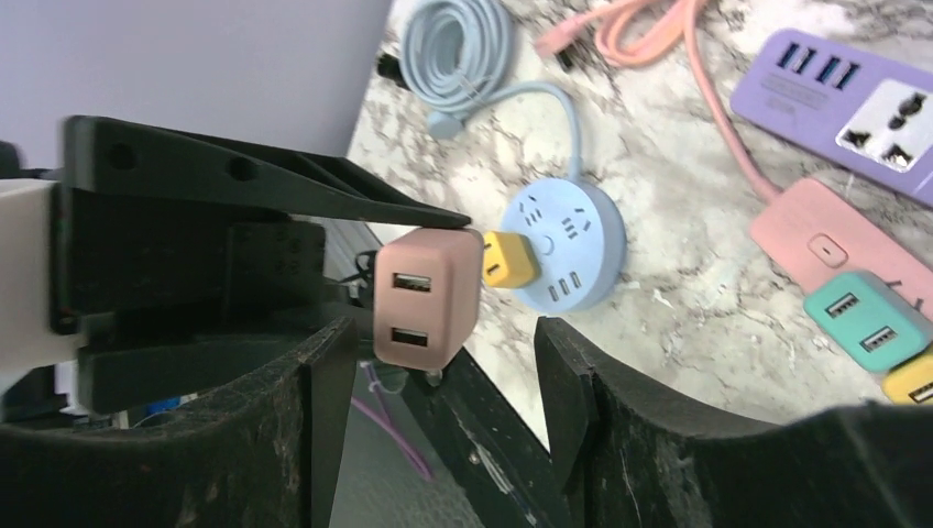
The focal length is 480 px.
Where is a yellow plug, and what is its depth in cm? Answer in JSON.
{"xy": [509, 264], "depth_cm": 35.9}
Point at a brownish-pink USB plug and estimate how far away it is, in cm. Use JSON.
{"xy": [429, 264], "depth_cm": 14.8}
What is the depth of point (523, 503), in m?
0.442
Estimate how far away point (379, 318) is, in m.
0.158
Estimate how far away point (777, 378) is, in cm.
28.8
